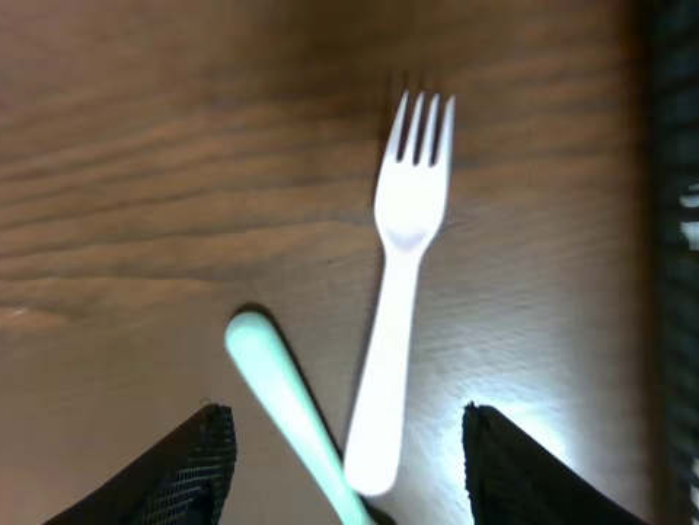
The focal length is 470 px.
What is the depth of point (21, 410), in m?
0.227
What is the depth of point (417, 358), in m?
0.193
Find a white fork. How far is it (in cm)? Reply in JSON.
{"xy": [415, 175], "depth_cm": 17.6}
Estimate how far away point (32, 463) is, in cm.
23.2
